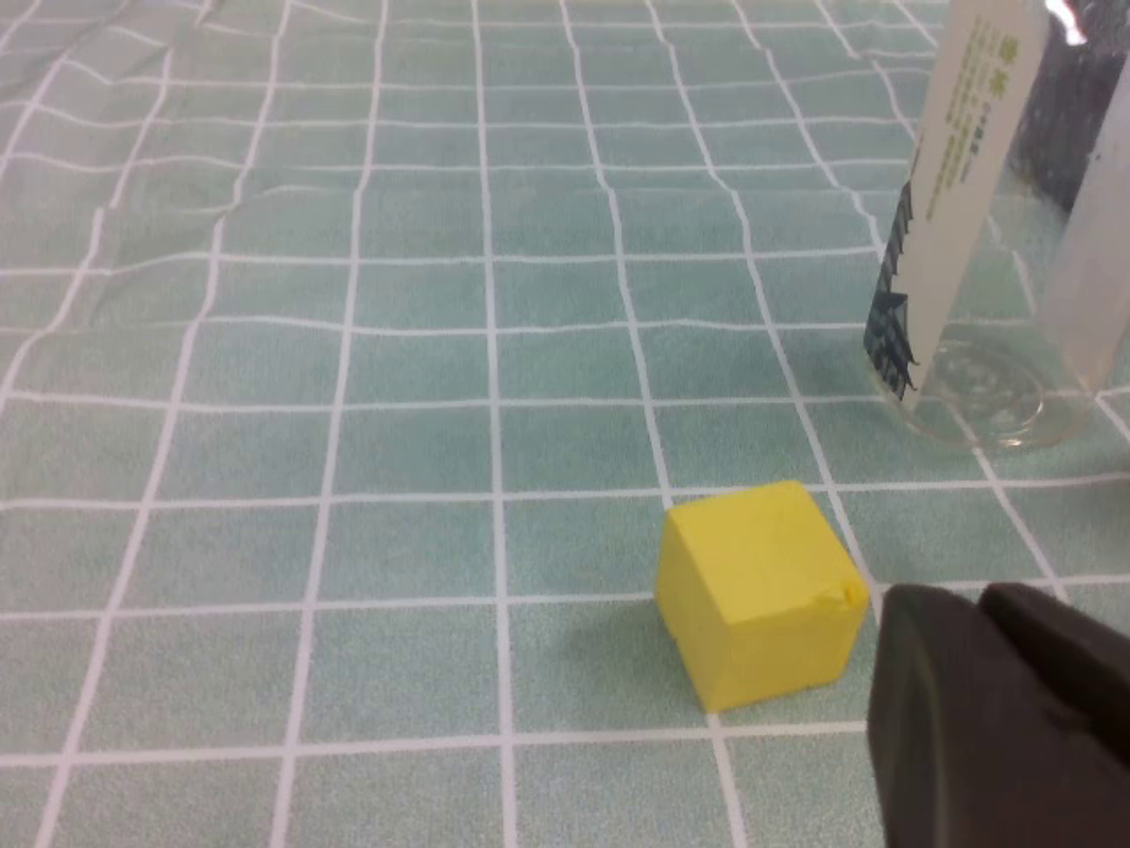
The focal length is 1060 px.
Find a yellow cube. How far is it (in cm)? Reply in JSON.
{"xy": [758, 592], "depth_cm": 22.7}
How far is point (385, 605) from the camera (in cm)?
26.8
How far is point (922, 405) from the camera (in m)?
0.330
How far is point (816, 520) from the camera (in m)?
0.242
